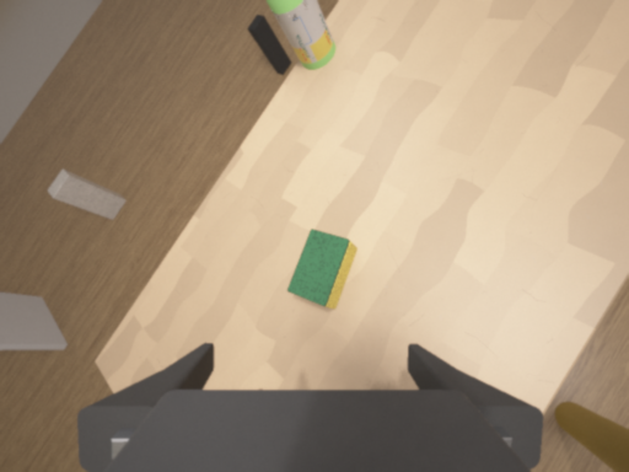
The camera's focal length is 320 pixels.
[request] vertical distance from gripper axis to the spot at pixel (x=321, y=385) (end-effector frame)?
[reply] 13.6 cm down
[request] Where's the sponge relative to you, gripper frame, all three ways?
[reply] 1.7 cm right, then 0.5 cm up, then 22.5 cm forward
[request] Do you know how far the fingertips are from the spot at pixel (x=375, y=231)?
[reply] ~27.5 cm
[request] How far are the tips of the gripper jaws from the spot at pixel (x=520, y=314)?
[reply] ~26.9 cm
